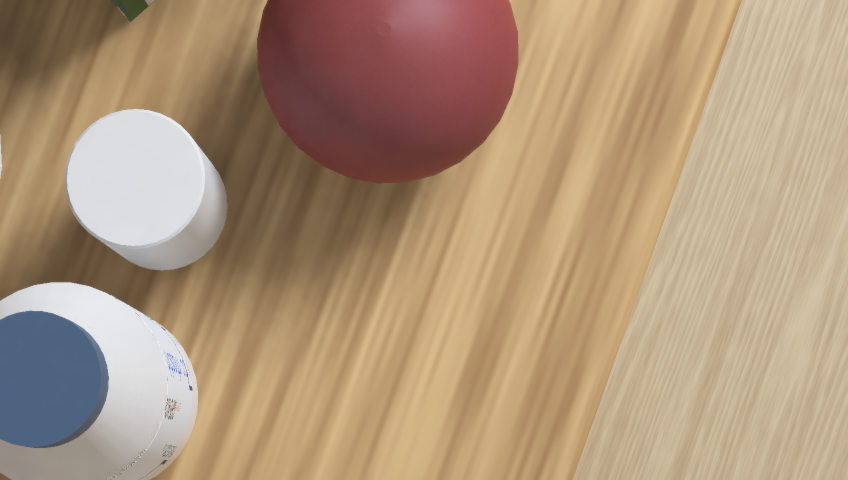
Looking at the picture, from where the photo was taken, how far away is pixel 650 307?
152.2 centimetres

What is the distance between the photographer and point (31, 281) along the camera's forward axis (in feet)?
2.328

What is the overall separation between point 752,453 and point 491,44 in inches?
34.93

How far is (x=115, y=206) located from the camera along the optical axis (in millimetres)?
649

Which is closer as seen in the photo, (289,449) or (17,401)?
(17,401)

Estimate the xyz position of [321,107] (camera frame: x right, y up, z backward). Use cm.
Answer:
(-2.5, 3.3, -65.5)

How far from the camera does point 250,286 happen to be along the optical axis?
70.8 cm

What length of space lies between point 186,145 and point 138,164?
1.3 cm

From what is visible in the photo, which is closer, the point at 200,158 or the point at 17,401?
the point at 17,401

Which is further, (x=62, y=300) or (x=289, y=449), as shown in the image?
(x=289, y=449)

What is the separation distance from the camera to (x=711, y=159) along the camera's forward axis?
1530 mm

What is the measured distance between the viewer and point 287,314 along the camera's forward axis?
2.321ft

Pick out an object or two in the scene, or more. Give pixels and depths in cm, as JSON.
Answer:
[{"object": "cylinder", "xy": [146, 189], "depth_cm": 64.9}, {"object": "bottle", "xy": [89, 387], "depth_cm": 58.6}]

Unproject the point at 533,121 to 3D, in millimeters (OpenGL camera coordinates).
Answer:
(29, 32, -711)

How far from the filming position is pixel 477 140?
67.1 centimetres

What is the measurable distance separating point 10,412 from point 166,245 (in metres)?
0.083

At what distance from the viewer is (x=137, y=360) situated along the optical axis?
0.615 meters

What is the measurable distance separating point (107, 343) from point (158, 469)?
0.092m
